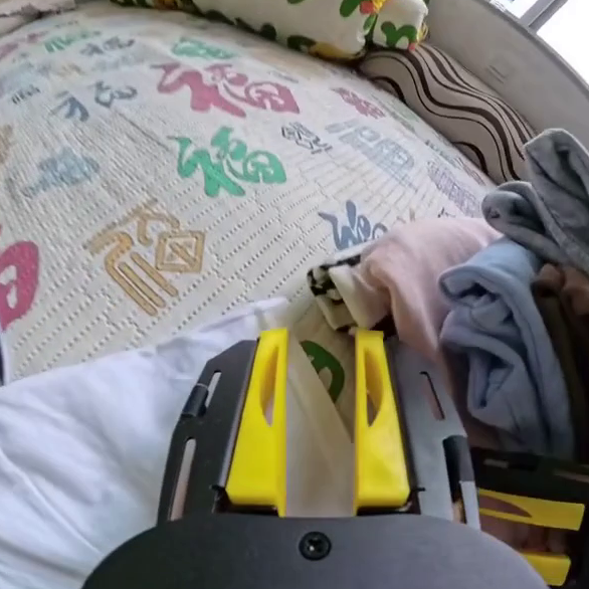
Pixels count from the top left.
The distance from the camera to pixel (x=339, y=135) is 0.376 m.
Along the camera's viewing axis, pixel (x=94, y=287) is 0.156 m out.
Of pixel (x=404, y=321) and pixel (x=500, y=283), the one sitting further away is pixel (x=404, y=321).
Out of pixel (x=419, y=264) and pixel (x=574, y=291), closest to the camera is pixel (x=574, y=291).
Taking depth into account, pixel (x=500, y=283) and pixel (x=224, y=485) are 0.140 m apart.
